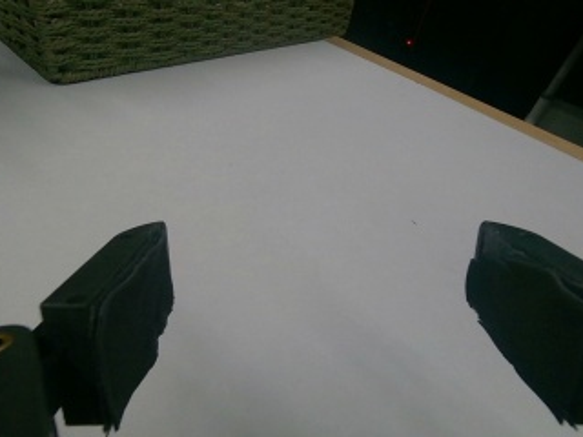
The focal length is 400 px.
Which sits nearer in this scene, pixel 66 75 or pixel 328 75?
pixel 66 75

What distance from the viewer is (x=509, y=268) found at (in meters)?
0.08

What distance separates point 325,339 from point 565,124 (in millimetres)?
1645

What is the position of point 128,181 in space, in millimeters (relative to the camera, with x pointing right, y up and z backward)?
(-94, 21, -225)

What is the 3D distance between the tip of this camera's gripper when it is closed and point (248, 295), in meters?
0.08

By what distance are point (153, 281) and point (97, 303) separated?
0.02 metres

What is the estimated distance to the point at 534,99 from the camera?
1453mm

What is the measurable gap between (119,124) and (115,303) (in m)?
0.23

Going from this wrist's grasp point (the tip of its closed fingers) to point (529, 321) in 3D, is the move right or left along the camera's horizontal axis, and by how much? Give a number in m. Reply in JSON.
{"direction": "right", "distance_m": 0.039}

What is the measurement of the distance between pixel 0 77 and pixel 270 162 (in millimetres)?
209

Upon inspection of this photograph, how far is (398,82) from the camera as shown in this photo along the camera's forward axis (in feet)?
1.43

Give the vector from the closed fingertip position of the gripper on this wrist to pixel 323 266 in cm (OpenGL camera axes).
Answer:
(0.9, -1.9, -9.3)

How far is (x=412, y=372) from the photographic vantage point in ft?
0.56

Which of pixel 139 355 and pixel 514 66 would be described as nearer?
pixel 139 355

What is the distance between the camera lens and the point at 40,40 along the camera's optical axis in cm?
27.2

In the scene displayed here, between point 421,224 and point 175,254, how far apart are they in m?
0.15

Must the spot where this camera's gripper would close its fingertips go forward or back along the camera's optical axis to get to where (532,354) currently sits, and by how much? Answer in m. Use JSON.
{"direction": "back", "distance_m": 0.037}

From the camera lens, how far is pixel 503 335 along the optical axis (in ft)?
0.27

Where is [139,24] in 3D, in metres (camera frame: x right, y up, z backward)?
(-0.121, 0.154, -0.312)

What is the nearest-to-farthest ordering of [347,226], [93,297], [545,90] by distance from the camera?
[93,297] < [347,226] < [545,90]

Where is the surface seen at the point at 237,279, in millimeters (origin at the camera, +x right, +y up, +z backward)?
(-26, -29, -188)

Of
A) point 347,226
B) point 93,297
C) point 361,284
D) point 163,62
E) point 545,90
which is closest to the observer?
point 93,297

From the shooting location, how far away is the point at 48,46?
274 mm

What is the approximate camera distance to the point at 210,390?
14.7cm

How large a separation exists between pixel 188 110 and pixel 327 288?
18.5 cm

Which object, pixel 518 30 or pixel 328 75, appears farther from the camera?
pixel 518 30

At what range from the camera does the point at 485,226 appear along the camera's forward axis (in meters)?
0.09
